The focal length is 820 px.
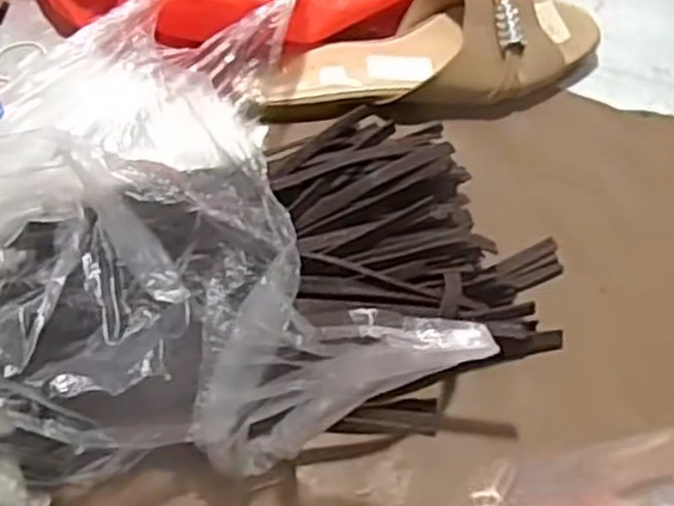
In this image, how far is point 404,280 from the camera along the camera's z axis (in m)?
0.414

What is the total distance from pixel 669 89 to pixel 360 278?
0.285m

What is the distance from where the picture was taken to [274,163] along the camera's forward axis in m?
0.435

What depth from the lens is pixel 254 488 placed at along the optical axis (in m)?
0.382

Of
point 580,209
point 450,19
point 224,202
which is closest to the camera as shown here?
point 224,202

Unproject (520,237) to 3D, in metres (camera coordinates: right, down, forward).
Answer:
(0.099, -0.011, 0.480)

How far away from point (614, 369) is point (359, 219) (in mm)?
141

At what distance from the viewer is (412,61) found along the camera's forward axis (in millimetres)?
536

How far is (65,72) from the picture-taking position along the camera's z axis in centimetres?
43.4

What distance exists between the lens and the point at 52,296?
35.1 centimetres

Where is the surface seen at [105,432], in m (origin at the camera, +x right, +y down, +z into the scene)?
(-0.097, 0.075, 0.345)

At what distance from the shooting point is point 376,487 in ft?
1.280

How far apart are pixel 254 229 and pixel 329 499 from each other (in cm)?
12.4

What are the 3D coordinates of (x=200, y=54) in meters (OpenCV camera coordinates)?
(-0.080, -0.116, 0.466)

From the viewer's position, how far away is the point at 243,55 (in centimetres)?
47.1

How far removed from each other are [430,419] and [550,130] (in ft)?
0.701

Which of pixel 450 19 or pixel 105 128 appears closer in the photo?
pixel 105 128

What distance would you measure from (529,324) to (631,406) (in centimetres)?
5.6

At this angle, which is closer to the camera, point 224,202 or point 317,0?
point 224,202

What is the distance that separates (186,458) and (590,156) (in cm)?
30.0

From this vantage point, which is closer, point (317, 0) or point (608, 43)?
point (317, 0)

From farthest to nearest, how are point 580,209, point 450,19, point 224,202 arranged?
point 450,19 > point 580,209 > point 224,202

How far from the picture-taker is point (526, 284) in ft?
1.489
